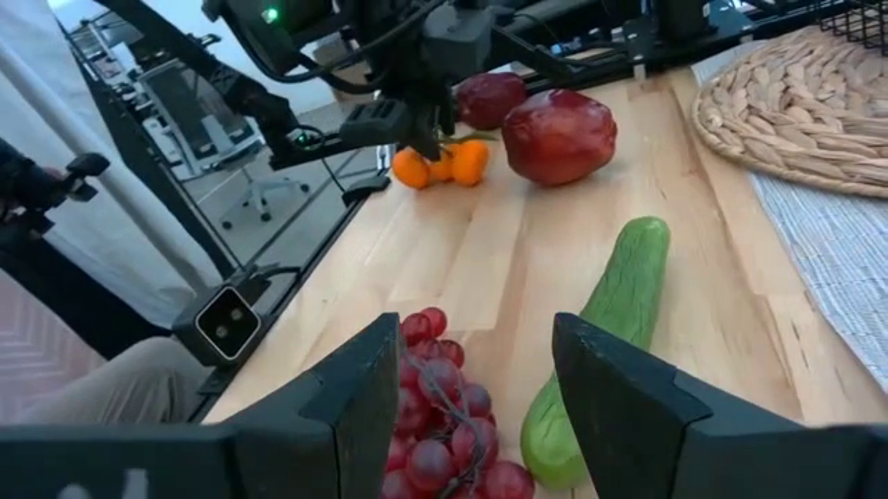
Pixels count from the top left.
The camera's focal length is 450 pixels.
Relative to my gripper, is the dark red fruit at (433, 312) on the left or the right?
Left.
how far sideways is the cucumber at (620, 309) from the tool tip
Right 2.9 inches.
How far ahead of the fingertips, in the direction they point, is the cucumber at (620, 309)?
Around 3.7 inches.
Along the line the hand is pointing, how far ahead of the fingertips does the dark red fruit at (433, 312) lie?
Around 5.3 inches.
